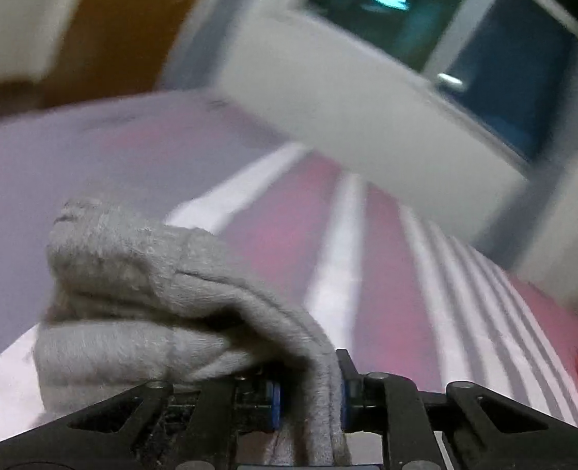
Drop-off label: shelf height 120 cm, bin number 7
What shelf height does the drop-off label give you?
The label gives a shelf height of 120 cm.

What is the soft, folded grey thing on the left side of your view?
It is a crumpled piece of grey cloth, possibly a garment.

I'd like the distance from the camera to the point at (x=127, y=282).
0.10 meters.

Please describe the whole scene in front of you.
Black gripper parts run along the bottom edge, with folded grey cloth bunched up at the left and centre. Behind it is an out-of-focus surface that looks like fabric, with white, mauve and grey stripes. A blurry brown patch shows in the top left corner and darker areas appear at the upper right.

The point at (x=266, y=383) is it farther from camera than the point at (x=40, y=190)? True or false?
False.

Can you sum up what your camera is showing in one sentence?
A bunched piece of grey fabric is up close near my dark gripper, with a blurry striped surface behind it.

